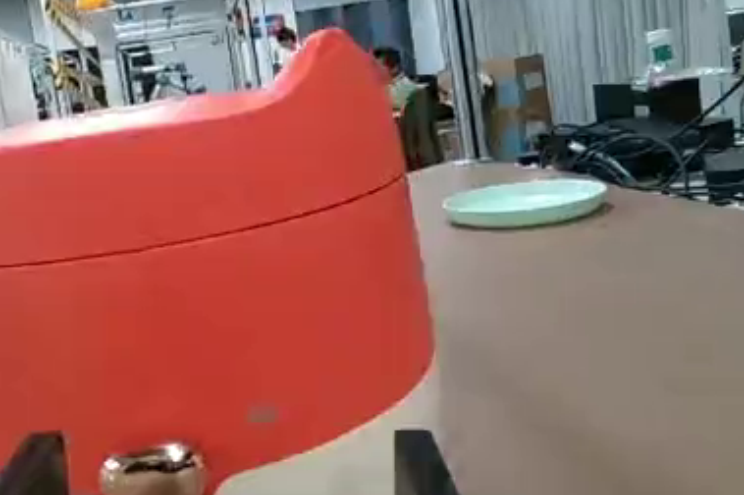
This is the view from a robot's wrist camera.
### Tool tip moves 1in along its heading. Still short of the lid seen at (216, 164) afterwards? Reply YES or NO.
YES

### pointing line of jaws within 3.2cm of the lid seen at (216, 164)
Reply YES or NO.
NO

